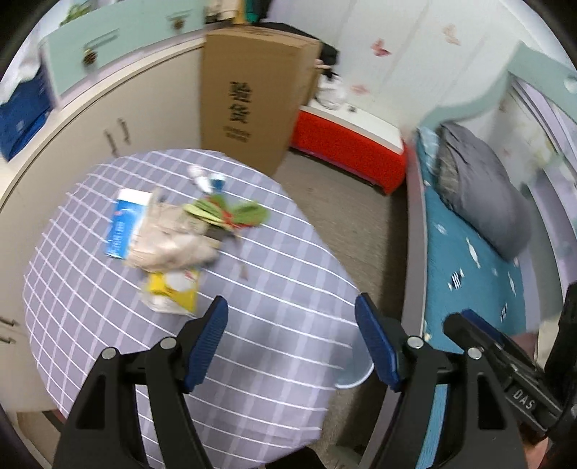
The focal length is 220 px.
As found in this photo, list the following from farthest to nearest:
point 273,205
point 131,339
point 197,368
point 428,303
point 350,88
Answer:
point 350,88 → point 428,303 → point 273,205 → point 131,339 → point 197,368

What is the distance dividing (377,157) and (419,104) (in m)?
0.553

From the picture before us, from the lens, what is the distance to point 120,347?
205 mm

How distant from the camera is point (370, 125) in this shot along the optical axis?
121.1cm

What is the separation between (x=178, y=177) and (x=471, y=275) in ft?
3.961

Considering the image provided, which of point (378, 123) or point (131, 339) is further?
point (378, 123)

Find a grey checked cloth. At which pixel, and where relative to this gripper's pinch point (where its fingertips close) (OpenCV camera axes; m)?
(274, 325), offset (-0.021, 0.075, 0.144)

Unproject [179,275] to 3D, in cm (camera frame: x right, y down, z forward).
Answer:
(-12.4, 3.9, 22.3)

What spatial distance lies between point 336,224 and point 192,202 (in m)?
1.030

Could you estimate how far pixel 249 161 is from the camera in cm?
114.1

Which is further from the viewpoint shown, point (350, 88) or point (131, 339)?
point (350, 88)

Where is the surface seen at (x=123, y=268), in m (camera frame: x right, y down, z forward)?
(-0.245, 0.041, 0.254)

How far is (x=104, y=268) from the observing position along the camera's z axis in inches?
9.62

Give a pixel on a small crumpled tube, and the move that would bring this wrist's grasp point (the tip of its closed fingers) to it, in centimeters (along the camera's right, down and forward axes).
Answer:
[207,179], offset (-14.1, -14.0, 21.9)

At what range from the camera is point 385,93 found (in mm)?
1150

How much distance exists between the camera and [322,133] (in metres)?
1.224

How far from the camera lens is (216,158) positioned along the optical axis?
1.251 feet

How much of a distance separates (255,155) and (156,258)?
101.6 cm

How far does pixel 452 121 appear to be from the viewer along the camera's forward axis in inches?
41.53

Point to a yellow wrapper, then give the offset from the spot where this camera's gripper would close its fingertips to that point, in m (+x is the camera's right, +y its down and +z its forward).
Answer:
(177,289), offset (-0.122, 0.017, 0.083)
